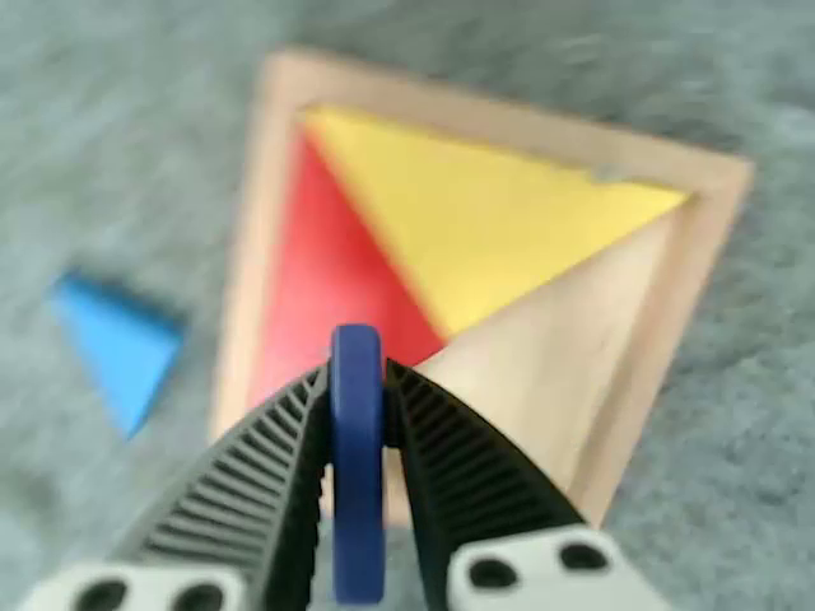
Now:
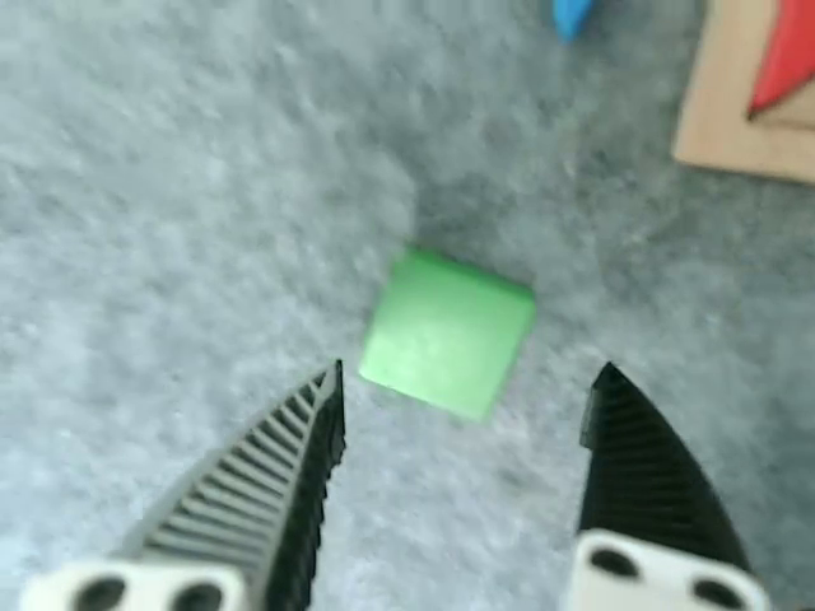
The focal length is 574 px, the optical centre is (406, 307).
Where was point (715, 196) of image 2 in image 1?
hidden
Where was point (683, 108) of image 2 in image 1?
hidden
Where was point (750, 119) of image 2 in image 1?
hidden
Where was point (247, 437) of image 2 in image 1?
on the gripper
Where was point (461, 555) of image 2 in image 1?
out of view
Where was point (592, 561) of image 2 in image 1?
on the gripper
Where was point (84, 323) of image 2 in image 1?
out of view
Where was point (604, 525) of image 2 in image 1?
on the gripper
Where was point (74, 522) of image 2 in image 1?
out of view
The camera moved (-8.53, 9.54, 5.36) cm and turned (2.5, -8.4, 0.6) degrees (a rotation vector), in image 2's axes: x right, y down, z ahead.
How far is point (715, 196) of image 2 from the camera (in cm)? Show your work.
In image 1: hidden, so can't triangulate
Depth ≈ 13.1 cm
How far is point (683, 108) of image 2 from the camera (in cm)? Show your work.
In image 1: hidden, so can't triangulate
Depth ≈ 12.5 cm
